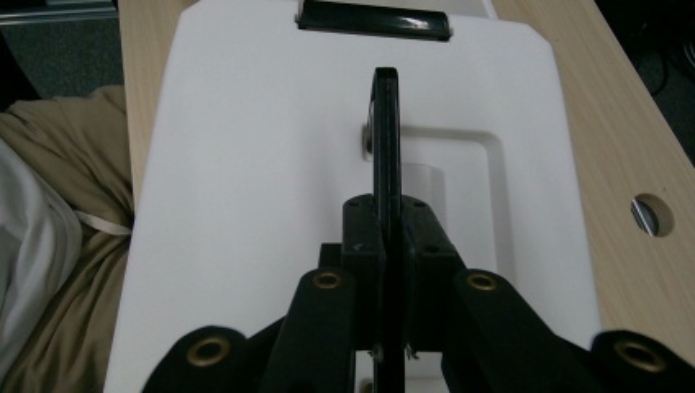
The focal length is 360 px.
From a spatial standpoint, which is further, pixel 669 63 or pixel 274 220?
pixel 669 63

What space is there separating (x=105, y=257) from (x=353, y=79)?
1.305ft

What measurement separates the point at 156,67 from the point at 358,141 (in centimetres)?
34.2

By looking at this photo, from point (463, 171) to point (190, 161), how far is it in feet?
0.33

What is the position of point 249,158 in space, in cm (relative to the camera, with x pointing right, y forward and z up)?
(-3.5, 12.7, 1.4)

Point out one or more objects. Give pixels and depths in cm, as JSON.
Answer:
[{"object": "table", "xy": [651, 215], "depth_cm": 40.2}, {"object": "black latch", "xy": [372, 18], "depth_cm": 14.8}]

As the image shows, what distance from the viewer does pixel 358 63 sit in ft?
0.49

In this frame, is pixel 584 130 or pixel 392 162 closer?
pixel 392 162

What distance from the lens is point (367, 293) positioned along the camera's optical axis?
7.5cm

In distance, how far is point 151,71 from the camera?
37.8 centimetres

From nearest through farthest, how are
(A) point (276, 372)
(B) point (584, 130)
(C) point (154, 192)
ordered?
(A) point (276, 372), (C) point (154, 192), (B) point (584, 130)

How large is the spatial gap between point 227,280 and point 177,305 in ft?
0.05

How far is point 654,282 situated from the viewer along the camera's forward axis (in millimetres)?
360

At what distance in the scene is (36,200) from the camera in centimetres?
36.1

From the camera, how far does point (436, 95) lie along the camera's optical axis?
0.15m

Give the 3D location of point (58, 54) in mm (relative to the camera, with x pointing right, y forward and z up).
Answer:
(-877, 1074, 430)

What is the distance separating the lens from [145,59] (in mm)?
382

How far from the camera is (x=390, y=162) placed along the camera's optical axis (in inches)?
3.71
